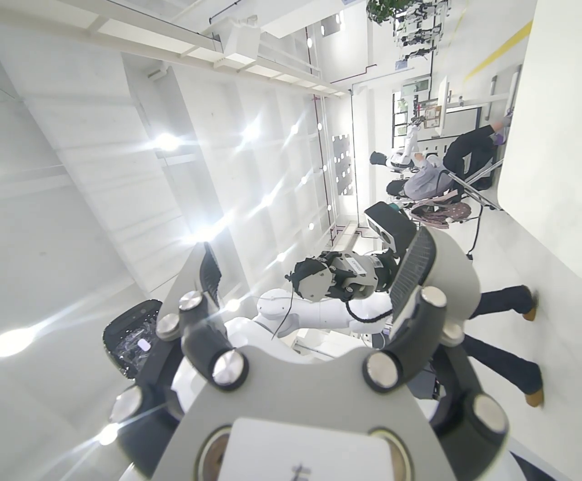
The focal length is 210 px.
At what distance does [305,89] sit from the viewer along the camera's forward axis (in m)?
6.91

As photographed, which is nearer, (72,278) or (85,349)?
(85,349)

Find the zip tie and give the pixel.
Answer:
(286, 314)

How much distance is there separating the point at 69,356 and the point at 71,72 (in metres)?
4.46

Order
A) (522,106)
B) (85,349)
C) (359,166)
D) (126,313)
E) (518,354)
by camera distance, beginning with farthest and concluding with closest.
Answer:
(359,166) → (85,349) → (518,354) → (126,313) → (522,106)

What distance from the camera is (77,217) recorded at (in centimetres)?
359.8

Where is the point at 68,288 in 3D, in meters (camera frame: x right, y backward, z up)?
(-4.162, -3.510, -1.102)

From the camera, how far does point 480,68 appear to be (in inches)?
107.86

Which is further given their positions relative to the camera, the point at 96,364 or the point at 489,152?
the point at 96,364

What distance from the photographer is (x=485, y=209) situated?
8.063 ft

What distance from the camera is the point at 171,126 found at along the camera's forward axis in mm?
4623

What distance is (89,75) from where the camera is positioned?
3470 millimetres

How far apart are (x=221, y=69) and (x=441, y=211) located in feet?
18.03

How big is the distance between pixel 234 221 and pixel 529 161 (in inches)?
209.14

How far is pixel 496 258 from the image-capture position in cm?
212.6

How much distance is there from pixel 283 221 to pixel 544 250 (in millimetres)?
5698

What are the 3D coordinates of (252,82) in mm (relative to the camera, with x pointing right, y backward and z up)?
(-1534, -5488, 3857)

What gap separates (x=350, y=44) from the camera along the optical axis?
241.47 inches
